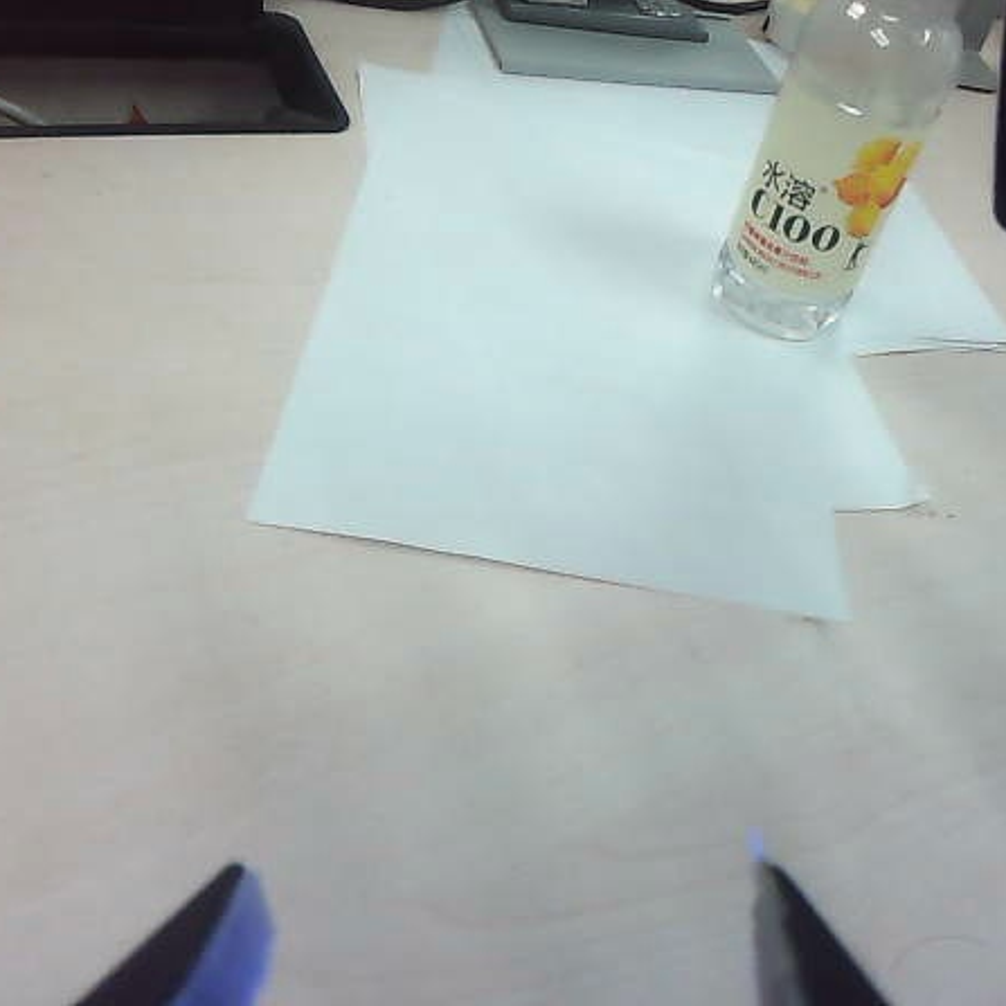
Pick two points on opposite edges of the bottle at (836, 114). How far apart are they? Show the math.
True size ≈ 6.0 cm
Edges: (779, 92), (919, 147)
Size in the image = sqrt((919 - 779)^2 + (147 - 92)^2) = 150 px
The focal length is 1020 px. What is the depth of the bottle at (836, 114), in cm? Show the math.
Depth = focal length * true size / size in the image = 1020 * 6.0 / 150 = 40.8 cm
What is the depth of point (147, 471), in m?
0.337
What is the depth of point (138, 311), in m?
0.386
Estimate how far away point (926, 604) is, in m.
0.381
